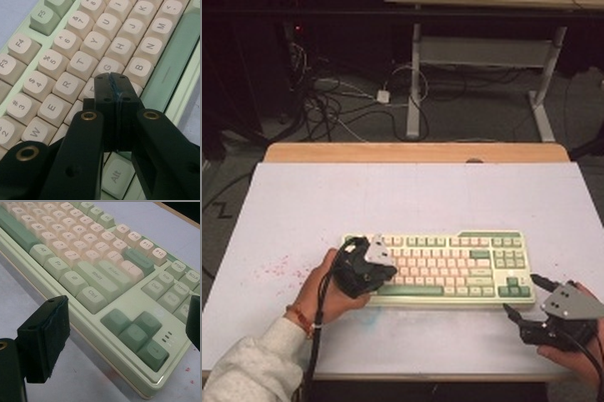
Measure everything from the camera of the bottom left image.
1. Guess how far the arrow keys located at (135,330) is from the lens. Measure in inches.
About 5.5 inches.
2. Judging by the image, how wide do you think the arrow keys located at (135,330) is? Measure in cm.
About 1.6 centimeters.
